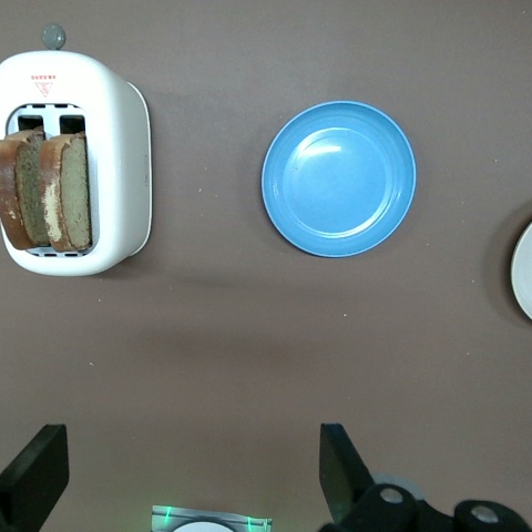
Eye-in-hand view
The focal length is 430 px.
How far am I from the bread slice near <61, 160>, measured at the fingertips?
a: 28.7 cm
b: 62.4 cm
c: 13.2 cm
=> a
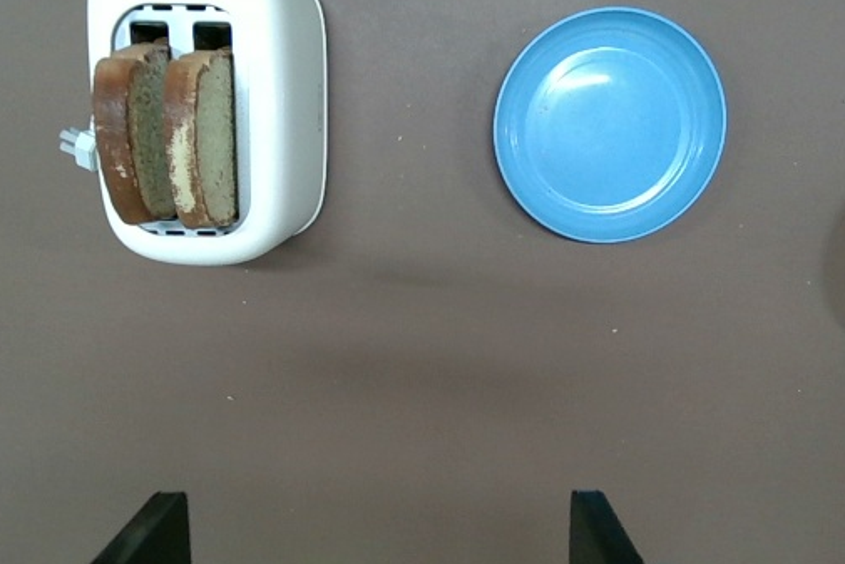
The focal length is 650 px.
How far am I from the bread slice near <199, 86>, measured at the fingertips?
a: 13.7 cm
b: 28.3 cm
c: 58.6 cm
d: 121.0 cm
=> b
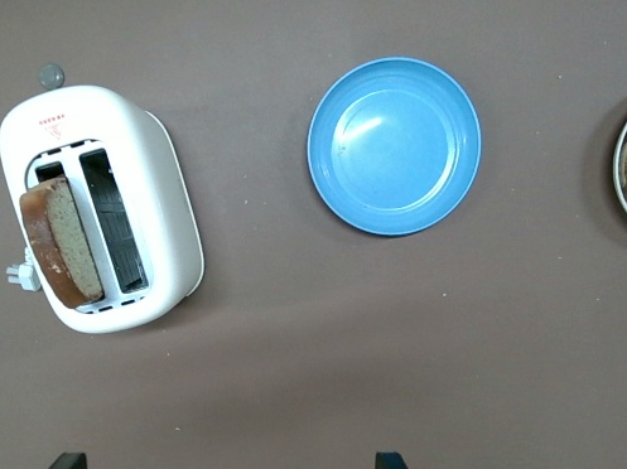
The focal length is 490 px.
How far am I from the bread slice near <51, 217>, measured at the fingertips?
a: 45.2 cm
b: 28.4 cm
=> b
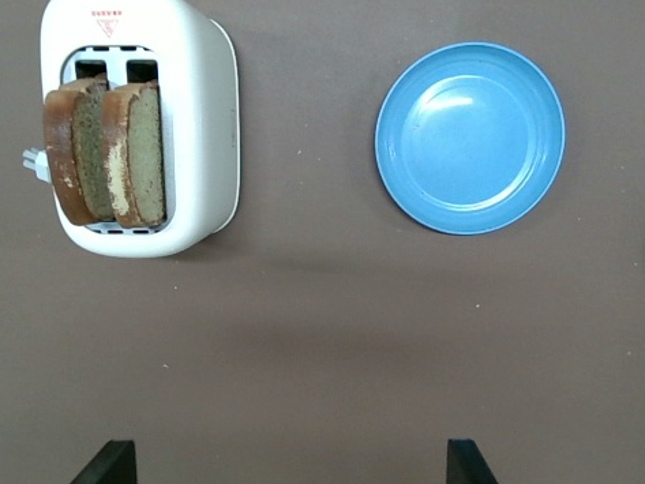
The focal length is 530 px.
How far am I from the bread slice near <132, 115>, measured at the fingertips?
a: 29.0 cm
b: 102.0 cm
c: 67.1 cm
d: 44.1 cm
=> a
